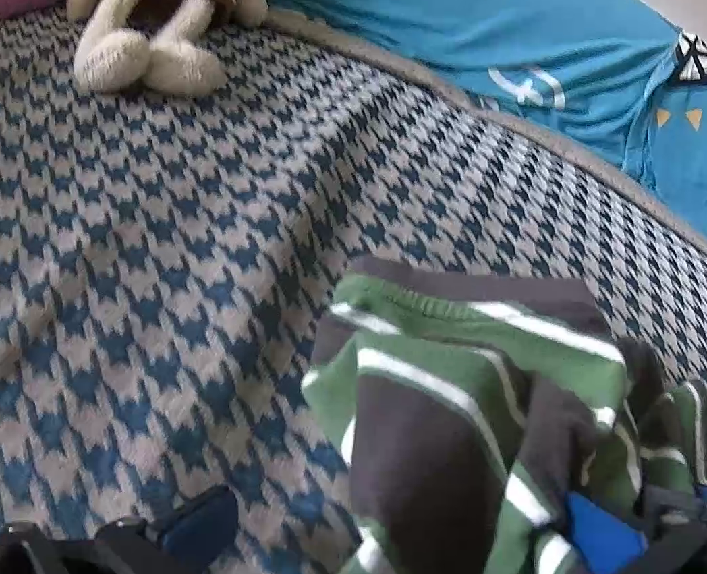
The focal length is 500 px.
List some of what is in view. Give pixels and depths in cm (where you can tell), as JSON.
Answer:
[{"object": "plush rabbit", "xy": [153, 10], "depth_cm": 32.2}, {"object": "striped garment", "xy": [457, 421]}]

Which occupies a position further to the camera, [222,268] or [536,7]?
[536,7]

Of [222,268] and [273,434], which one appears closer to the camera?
[273,434]

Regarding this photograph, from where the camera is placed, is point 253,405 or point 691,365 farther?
point 691,365

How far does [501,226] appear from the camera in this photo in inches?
11.94

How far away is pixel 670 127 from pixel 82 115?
0.473 meters

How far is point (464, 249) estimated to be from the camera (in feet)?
0.910

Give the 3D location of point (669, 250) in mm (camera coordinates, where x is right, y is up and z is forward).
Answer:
(265, 41, 367)

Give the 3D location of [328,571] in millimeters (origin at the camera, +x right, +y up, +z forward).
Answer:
(-10, -91, 144)

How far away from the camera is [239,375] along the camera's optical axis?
7.27 inches

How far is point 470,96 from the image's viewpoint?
16.53 inches

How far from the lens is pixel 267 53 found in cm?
36.6

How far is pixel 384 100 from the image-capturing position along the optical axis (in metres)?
0.355

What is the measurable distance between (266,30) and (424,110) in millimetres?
161

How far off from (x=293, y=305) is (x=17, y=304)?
0.400ft

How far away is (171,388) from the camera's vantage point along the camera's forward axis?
6.87 inches

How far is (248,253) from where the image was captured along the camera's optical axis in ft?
0.725

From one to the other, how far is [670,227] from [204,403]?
16.88 inches
